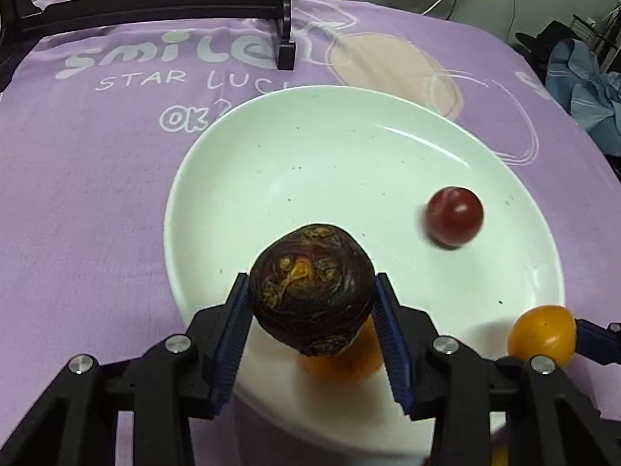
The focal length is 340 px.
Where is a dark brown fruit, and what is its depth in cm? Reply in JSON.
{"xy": [311, 281], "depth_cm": 10.4}
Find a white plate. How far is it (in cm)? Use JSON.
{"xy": [354, 159], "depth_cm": 24.8}
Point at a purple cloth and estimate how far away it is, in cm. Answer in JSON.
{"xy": [19, 206], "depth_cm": 16.8}
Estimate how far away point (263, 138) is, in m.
0.228
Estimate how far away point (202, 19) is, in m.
0.360
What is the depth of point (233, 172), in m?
0.207
